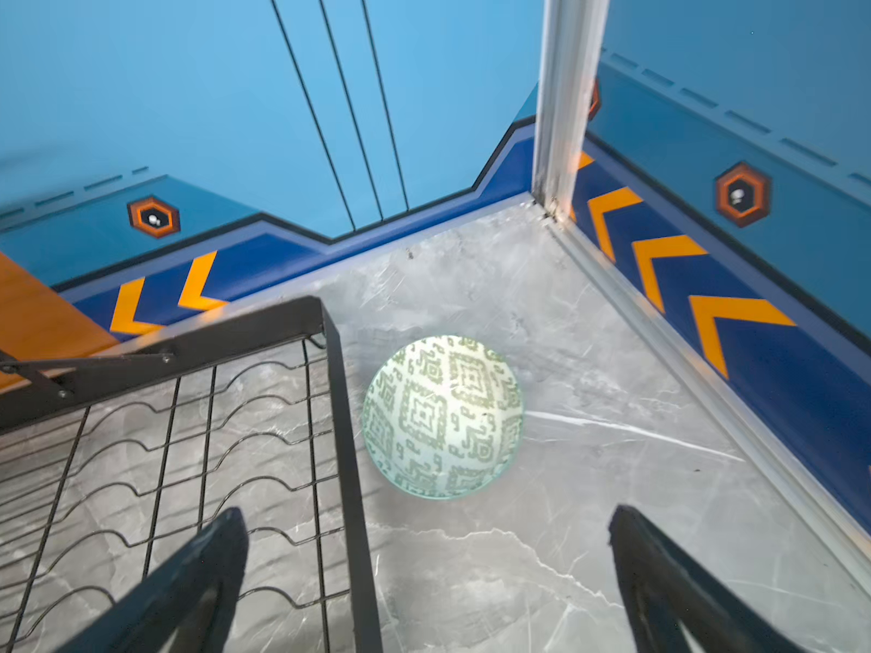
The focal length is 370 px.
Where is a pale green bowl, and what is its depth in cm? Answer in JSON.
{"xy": [442, 418], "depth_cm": 31.4}
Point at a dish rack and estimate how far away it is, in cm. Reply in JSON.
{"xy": [79, 472], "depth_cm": 32.9}
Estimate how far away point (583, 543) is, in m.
0.256
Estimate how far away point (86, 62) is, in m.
0.285
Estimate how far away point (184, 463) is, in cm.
32.5
